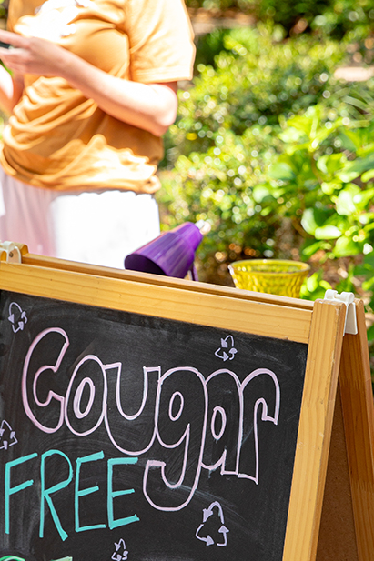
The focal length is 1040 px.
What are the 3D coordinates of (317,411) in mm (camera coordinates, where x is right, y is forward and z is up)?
(175, 1389, -176)

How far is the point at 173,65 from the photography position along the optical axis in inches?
104

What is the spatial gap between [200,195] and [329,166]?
1.54m

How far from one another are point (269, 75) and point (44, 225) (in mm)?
3706

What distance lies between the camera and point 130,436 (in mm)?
1564

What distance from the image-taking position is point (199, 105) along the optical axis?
589 centimetres

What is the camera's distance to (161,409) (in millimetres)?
1540

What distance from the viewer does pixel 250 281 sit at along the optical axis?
6.91 feet

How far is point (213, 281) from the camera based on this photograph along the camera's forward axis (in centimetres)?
506

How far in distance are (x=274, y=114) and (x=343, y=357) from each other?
4675 millimetres

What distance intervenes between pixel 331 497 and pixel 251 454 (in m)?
0.23

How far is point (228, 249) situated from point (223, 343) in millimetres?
3395

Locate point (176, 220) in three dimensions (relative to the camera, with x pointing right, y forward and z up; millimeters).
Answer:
(-51, 5220, 300)

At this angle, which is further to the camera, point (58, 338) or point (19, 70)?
point (19, 70)

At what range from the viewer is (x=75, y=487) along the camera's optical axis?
161 centimetres

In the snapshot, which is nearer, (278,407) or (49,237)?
(278,407)

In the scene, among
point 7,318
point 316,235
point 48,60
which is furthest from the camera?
point 316,235

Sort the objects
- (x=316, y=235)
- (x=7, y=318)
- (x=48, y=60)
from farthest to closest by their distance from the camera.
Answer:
(x=316, y=235) > (x=48, y=60) > (x=7, y=318)

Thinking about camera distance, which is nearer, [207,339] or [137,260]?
[207,339]

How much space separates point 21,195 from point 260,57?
4326mm

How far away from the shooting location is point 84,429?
5.28ft

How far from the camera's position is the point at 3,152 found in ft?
9.60

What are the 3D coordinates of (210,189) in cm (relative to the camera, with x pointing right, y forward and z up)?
(11, 488, 42)
